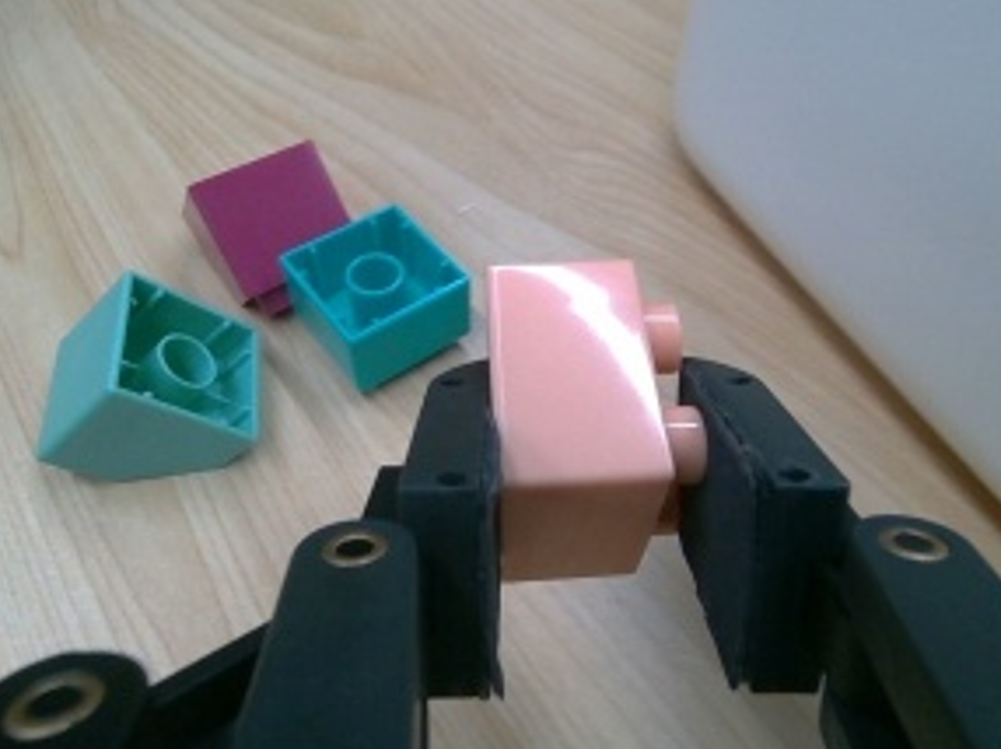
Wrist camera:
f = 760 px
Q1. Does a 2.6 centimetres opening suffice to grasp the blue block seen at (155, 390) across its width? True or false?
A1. False

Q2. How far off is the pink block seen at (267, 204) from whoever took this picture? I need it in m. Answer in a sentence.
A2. In this image, the depth of the pink block seen at (267, 204) is roughly 0.178 metres.

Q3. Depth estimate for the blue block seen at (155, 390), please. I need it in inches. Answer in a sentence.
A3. Relative to the camera, the blue block seen at (155, 390) sits at a depth of 6.0 inches.

